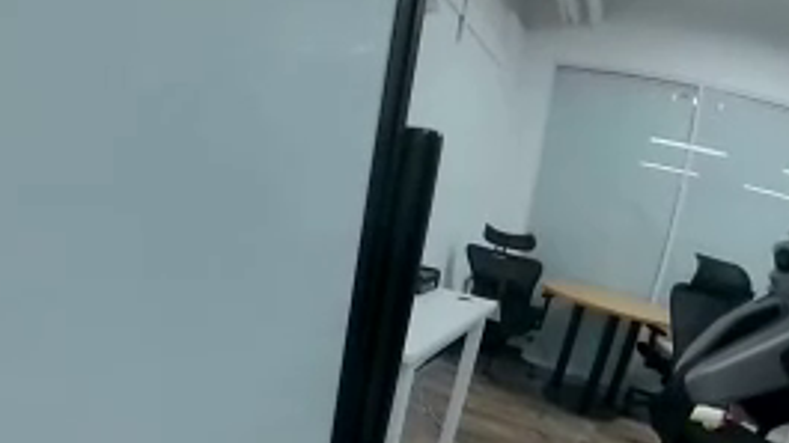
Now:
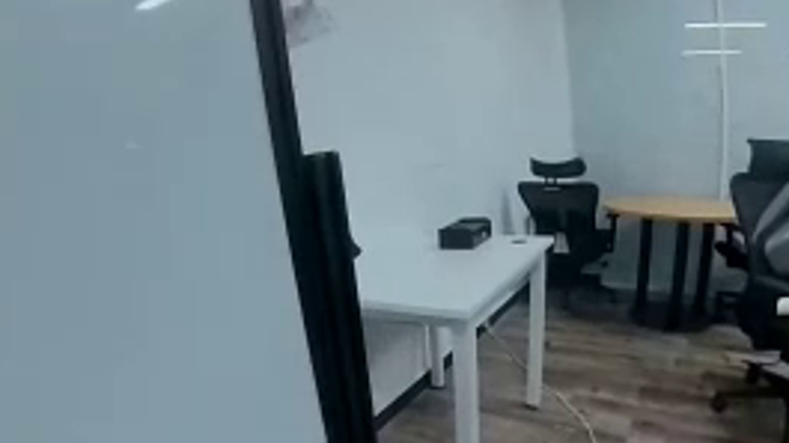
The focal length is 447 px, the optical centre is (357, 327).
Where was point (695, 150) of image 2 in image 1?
[636, 254]
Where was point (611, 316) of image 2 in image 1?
[527, 390]
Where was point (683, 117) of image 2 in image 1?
[634, 220]
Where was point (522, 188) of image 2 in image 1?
[470, 250]
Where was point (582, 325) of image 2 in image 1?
[498, 393]
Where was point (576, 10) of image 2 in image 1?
[562, 97]
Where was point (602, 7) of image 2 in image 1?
[587, 101]
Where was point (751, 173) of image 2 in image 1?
[694, 285]
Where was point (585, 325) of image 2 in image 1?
[501, 393]
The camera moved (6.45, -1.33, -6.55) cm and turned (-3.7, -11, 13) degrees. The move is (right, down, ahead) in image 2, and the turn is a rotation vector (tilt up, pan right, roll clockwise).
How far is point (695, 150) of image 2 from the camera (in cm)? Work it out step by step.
Same point in image 1: (636, 254)
Lens distortion: too large to triangulate
Estimated depth ≈ 264.1 cm
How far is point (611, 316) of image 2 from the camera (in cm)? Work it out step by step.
Same point in image 1: (527, 390)
Lens distortion: too large to triangulate
Estimated depth ≈ 279.3 cm
